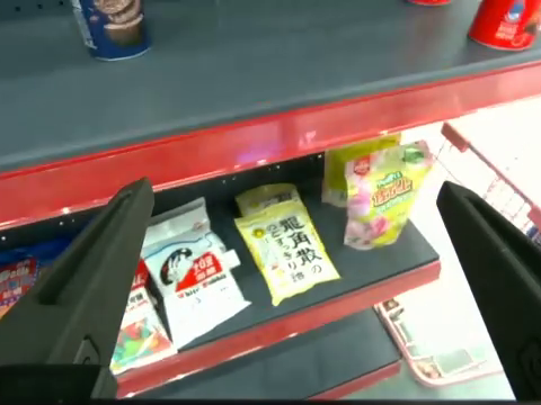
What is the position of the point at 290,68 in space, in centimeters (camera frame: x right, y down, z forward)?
(1.9, -12.8, 35.3)

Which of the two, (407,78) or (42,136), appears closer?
(42,136)

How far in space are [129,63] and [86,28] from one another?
2.06 inches

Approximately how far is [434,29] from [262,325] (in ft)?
1.61

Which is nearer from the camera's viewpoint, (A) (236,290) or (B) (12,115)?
(B) (12,115)

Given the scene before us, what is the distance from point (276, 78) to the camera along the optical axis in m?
0.34

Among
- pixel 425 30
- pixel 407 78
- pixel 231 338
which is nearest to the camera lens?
pixel 407 78

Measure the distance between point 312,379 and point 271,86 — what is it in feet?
2.64

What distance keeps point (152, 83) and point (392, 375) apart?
0.94 meters

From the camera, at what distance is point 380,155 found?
62.7 cm

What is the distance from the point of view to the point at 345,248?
2.352 feet

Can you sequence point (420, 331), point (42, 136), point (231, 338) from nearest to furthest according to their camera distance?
point (42, 136), point (231, 338), point (420, 331)

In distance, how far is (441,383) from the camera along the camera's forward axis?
0.92 metres

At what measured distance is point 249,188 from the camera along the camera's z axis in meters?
0.79

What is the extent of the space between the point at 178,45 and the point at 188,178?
181 millimetres

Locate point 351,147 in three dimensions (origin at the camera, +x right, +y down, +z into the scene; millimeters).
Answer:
(149, -100, 683)

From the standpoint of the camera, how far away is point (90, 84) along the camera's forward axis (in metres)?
0.34

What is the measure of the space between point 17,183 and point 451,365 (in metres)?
1.16

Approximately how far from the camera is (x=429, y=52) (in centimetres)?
37.8

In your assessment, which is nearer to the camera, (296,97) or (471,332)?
(296,97)

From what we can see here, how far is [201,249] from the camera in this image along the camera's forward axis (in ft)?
2.14

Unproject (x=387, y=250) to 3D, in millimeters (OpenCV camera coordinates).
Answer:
(227, 94, 717)

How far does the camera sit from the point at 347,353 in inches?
37.46
